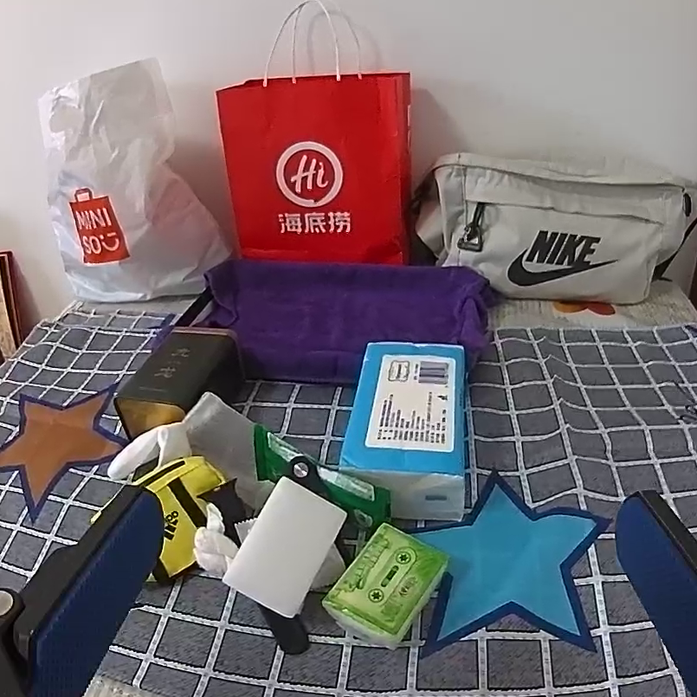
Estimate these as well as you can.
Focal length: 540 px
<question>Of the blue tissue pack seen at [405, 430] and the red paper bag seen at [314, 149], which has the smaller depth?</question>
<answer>the blue tissue pack</answer>
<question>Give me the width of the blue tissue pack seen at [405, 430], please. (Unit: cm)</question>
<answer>~9.0 centimetres</answer>
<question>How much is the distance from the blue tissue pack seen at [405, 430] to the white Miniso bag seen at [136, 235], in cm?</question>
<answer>~44.2 centimetres</answer>
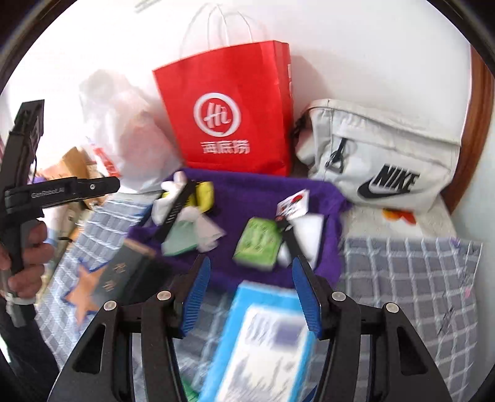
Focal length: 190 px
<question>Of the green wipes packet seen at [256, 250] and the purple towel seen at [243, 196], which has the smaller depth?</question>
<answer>the green wipes packet</answer>
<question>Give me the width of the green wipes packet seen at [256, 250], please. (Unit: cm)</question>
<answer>~5.8 centimetres</answer>
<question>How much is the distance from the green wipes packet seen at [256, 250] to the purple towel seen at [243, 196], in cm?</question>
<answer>~13.9 centimetres</answer>
